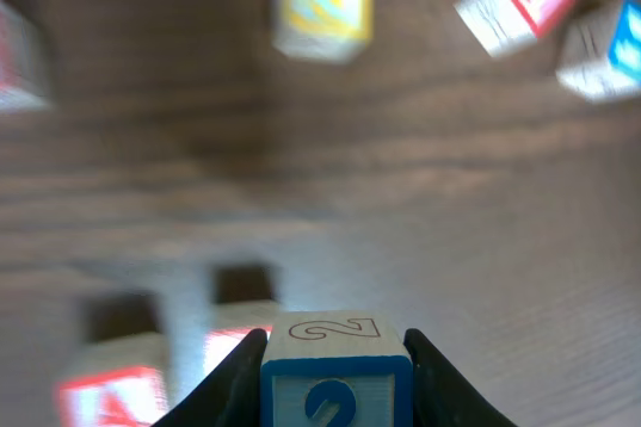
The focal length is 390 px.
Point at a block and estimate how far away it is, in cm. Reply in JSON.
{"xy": [336, 365], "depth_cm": 7.3}
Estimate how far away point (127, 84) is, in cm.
15.3
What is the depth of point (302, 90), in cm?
17.2
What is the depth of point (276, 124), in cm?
17.0
